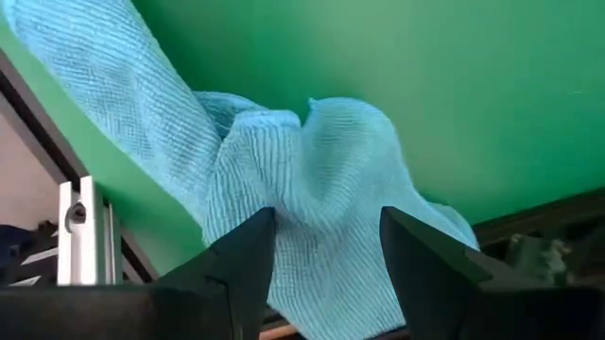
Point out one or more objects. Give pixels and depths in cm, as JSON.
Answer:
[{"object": "light teal towel", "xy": [312, 161], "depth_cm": 13.5}]

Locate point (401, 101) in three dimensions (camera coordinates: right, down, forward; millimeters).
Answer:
(51, -35, 157)

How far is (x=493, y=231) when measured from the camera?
0.19m

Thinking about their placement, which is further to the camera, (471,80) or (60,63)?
(471,80)

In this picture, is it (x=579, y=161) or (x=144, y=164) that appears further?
(x=579, y=161)

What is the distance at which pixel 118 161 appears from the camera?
15.9 cm

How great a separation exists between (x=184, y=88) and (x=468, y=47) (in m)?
0.13

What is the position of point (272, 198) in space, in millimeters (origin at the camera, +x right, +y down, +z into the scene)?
(-11, 11, 118)

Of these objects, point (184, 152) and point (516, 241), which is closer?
point (184, 152)

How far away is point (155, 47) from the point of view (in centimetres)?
11.2

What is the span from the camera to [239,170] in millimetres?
116

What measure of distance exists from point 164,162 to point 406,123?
12.0 cm

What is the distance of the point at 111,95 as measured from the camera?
0.12 m

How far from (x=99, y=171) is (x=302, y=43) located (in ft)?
0.41

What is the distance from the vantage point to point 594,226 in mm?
190

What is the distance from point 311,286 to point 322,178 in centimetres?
4.7

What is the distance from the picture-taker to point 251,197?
0.388 ft

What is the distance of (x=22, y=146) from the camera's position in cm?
15.8
